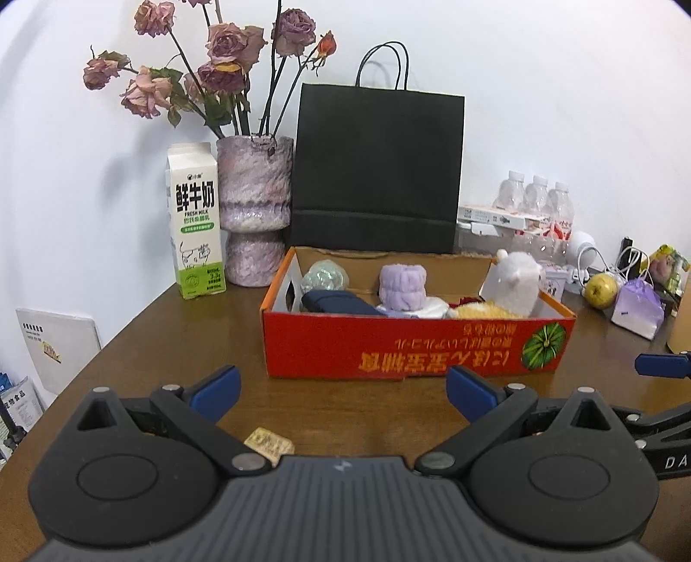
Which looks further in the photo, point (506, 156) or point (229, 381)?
point (506, 156)

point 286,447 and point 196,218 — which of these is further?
point 196,218

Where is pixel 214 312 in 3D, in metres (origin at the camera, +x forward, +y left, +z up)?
(0.416, 0.177, -0.033)

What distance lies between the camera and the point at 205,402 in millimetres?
105

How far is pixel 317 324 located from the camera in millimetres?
268

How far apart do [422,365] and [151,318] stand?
35.0cm

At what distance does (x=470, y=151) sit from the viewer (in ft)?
1.77

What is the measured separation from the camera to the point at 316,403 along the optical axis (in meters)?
0.27

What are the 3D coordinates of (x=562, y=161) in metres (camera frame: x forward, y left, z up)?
(0.537, -0.469, 0.273)

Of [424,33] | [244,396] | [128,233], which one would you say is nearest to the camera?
[244,396]

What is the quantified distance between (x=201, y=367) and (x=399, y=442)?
0.669 ft

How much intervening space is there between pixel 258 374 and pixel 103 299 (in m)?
0.61

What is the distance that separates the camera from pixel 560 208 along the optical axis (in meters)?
0.53

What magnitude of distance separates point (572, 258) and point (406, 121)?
0.45 m

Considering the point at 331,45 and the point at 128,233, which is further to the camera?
the point at 128,233

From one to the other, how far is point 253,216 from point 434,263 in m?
0.28

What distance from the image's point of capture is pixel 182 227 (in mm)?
411

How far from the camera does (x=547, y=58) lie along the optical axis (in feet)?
1.49

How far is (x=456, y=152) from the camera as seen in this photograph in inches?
16.86

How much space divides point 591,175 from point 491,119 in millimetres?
292

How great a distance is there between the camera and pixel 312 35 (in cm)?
32.1

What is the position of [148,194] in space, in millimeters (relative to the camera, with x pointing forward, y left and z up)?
(551, 400, 192)

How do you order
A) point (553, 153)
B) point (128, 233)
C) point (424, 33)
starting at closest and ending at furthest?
point (424, 33)
point (553, 153)
point (128, 233)
